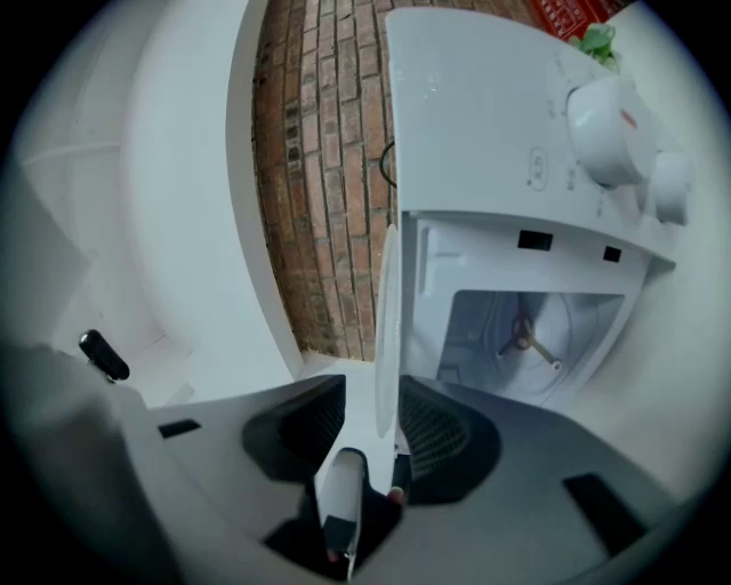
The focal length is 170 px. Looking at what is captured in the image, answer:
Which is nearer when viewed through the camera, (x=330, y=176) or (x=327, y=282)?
(x=330, y=176)

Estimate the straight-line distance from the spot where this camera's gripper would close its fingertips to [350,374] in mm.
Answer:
587

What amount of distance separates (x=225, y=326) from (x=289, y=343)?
26.9cm

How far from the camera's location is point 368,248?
467 mm

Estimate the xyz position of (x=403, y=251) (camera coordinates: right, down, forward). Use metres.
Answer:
(0.017, -0.021, 0.089)

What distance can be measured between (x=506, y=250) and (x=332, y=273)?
48.9 centimetres

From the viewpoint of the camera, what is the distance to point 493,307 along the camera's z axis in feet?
1.09

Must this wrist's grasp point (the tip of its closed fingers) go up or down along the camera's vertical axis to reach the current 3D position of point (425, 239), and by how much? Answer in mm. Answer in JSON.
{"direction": "up", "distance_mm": 80}

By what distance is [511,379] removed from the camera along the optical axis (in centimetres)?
24.5

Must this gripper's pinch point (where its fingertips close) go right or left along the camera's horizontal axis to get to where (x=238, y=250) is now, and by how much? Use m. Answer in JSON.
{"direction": "left", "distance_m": 0.344}

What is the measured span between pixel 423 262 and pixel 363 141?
1.446 feet

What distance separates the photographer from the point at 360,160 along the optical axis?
369 millimetres

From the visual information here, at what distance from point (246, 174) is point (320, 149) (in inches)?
8.43

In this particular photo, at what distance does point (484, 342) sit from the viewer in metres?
0.37

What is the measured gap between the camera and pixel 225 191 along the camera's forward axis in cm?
31.7

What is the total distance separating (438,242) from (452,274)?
0.02 meters

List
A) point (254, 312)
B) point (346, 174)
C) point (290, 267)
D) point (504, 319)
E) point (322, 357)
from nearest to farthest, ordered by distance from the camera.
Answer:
point (504, 319)
point (346, 174)
point (254, 312)
point (290, 267)
point (322, 357)

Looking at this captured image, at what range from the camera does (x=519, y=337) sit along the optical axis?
0.24 metres

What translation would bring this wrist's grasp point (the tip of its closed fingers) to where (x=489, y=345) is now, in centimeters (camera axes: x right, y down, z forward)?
(28.3, 7.3, 23.9)

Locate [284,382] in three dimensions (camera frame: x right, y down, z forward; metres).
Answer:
(-0.349, 0.369, 0.611)

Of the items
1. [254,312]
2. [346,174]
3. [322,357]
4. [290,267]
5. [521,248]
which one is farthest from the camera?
[322,357]

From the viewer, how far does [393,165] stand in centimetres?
36.0

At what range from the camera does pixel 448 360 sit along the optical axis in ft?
1.30

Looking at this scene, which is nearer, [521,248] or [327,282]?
[521,248]

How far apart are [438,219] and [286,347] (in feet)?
2.09

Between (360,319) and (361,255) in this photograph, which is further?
(360,319)

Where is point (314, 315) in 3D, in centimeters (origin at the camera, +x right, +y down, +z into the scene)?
(-20.9, 9.0, 61.8)
